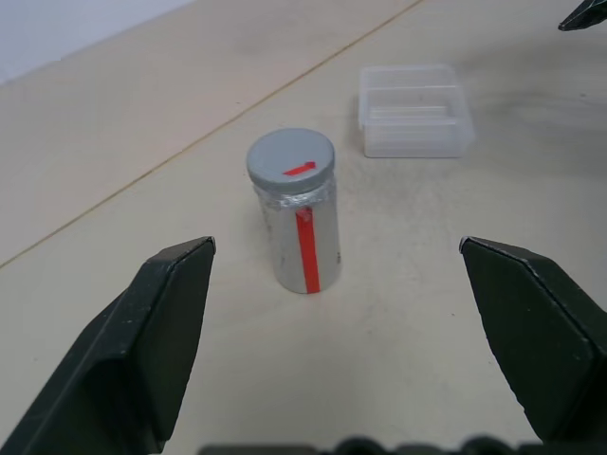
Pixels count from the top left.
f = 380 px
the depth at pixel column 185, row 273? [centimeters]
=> 7.9 centimeters
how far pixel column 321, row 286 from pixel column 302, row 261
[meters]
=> 0.032 meters
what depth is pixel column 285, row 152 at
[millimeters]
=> 201 millimeters
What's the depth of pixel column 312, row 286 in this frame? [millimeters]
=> 245 millimeters
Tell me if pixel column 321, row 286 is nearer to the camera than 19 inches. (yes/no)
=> Yes
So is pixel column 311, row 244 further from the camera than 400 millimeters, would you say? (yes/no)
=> No
